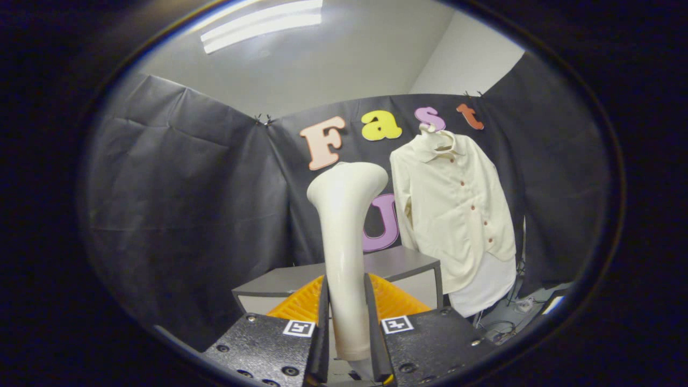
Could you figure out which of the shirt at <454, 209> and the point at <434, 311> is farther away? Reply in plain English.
Farther: the shirt at <454, 209>

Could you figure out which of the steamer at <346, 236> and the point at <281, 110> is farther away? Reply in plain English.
Farther: the point at <281, 110>

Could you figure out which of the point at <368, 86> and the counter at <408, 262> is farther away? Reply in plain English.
Farther: the point at <368, 86>

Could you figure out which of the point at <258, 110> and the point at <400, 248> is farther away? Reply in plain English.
Farther: the point at <258, 110>

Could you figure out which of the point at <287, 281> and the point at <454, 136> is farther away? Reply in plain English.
Farther: the point at <454, 136>

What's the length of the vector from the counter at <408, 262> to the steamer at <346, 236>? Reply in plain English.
About 31.4cm apart.

